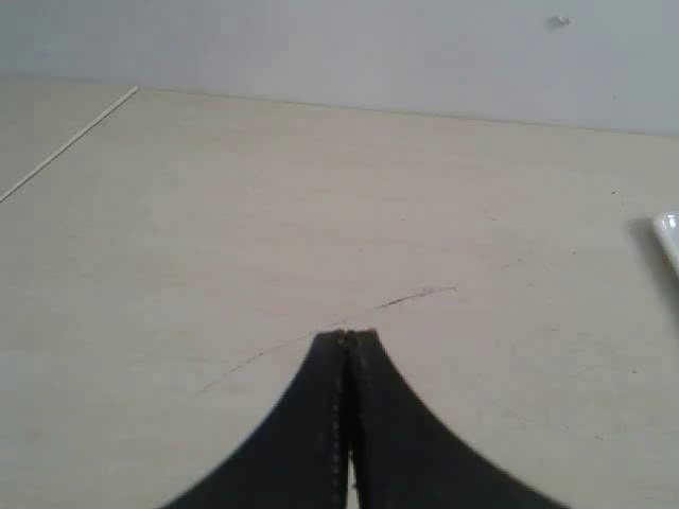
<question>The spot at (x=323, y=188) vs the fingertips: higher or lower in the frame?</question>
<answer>Higher.</answer>
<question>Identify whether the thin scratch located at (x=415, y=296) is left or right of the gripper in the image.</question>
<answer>Right.</answer>
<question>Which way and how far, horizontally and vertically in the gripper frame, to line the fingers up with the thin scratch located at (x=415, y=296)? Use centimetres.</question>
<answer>Right by 5.7 cm, down by 11.1 cm.</answer>
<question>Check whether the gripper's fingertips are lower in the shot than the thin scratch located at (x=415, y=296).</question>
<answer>Yes.</answer>
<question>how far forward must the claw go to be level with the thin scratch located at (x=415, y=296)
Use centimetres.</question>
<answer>24.7 cm.</answer>
